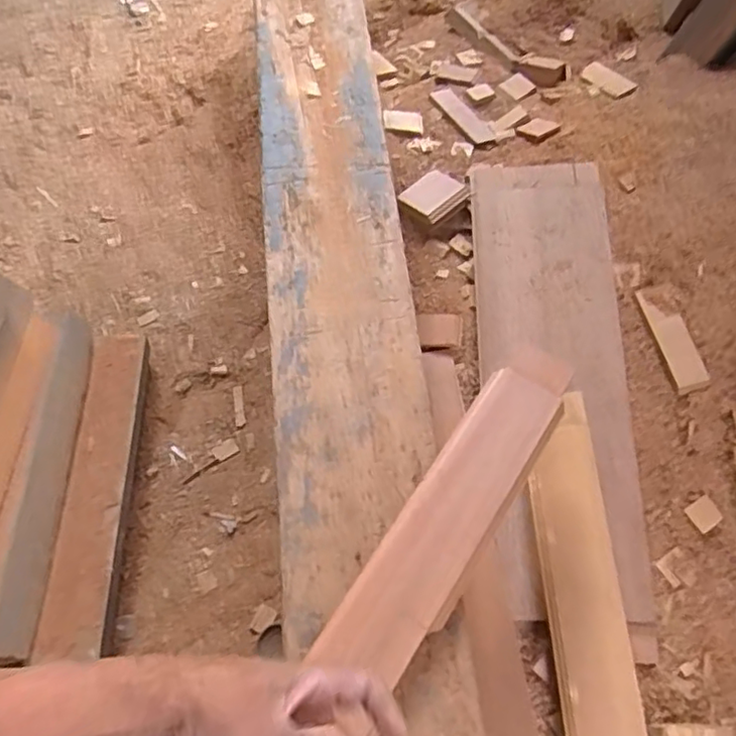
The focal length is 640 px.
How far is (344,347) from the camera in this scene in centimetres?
77.1

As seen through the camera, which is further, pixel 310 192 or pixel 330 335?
pixel 310 192

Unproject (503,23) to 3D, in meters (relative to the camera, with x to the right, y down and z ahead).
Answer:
(0.290, -0.735, 1.366)

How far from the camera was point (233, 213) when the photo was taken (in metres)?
1.721

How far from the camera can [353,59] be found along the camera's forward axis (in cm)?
100.9

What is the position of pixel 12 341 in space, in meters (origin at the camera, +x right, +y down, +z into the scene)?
(-0.668, -0.050, 1.203)

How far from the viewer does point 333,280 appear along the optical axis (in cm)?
81.4

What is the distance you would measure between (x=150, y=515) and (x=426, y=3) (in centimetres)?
139.2

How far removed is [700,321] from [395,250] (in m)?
0.438

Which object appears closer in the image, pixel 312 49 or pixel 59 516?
pixel 312 49

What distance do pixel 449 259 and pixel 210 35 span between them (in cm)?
173.8

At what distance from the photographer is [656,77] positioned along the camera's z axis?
118.8cm

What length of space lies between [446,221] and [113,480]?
805 millimetres

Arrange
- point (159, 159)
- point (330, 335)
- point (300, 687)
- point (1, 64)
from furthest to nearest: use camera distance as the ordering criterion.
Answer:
point (1, 64) → point (159, 159) → point (330, 335) → point (300, 687)

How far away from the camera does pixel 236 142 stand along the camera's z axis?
5.867ft

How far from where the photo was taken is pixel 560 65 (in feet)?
4.269

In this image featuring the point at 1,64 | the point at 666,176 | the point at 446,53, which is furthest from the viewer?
the point at 1,64

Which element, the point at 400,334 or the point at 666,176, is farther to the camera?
the point at 666,176

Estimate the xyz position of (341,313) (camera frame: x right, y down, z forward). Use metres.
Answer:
(-0.033, -0.068, 0.792)

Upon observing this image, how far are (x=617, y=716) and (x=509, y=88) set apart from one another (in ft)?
3.524

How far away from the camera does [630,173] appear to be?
1.034 m

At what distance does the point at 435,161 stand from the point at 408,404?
1.898 feet

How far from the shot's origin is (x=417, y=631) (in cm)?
58.2
